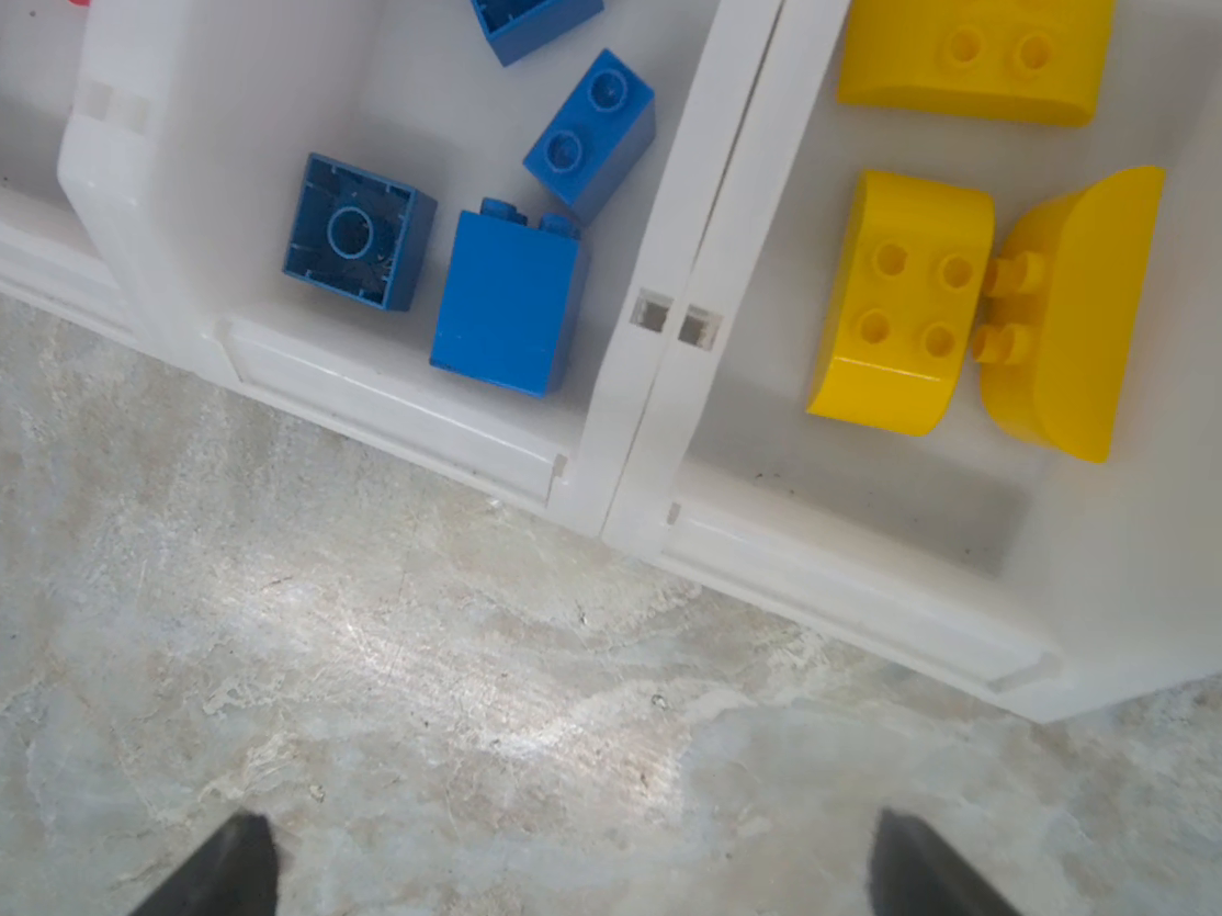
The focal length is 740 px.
Which edge of the image, left or right, should be trimmed inward to remove the blue two-stud brick @ (x=602, y=127) while keeping the small yellow plastic brick @ (x=903, y=311)? Format: JSON
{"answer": "left"}
After a 90-degree counterclockwise rotation of the image, is the yellow lego @ (x=1071, y=269) positioned above or below the blue two-stud brick @ (x=602, y=127)? Format: JSON
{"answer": "above"}
